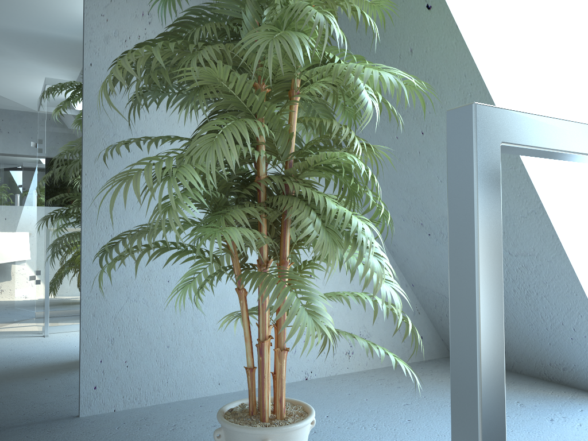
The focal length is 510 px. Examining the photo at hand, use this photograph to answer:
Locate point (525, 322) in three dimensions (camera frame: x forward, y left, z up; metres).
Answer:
(2.56, -1.16, -0.52)

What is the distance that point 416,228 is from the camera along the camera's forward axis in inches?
108

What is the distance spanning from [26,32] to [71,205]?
2.46 feet

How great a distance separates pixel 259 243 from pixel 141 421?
1223mm

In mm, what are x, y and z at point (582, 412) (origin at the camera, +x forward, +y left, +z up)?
(2220, -1258, -838)

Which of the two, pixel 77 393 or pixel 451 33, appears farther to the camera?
pixel 77 393

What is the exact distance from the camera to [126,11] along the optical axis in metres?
2.35

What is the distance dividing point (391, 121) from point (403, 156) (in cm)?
19

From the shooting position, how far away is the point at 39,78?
7.12 feet

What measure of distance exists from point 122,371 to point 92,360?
142 mm

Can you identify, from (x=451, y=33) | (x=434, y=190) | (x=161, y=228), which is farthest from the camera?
(x=434, y=190)

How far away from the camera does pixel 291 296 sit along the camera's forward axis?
124cm

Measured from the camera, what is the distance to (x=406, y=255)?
296cm

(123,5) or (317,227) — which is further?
(123,5)

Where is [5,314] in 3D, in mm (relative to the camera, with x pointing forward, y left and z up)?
(2079, 1178, -386)

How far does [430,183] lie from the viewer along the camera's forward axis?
244 centimetres

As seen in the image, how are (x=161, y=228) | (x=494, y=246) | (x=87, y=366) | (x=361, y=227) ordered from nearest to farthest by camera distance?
(x=494, y=246)
(x=361, y=227)
(x=161, y=228)
(x=87, y=366)

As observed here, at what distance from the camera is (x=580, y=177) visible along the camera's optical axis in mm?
2168

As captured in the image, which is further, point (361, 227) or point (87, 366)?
point (87, 366)

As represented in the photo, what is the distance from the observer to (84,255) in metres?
2.22

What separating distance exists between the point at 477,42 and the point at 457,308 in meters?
1.74

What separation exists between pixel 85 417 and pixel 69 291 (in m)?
0.54

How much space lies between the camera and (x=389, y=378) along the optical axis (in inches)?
110
